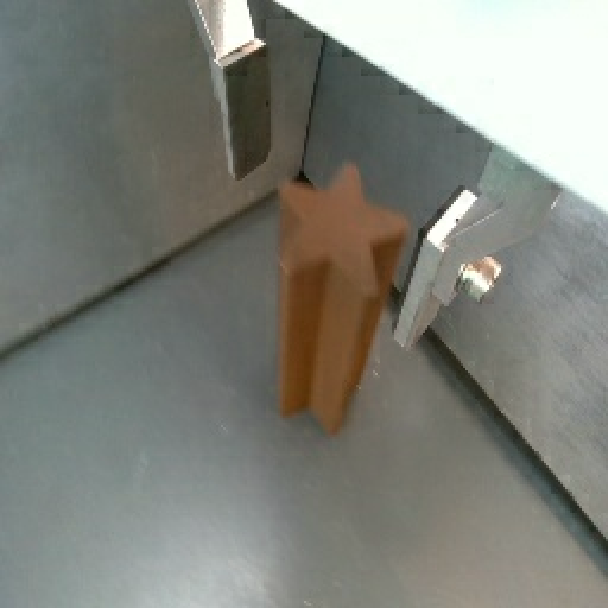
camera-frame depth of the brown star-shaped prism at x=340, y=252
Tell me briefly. Maybe 13.9cm.
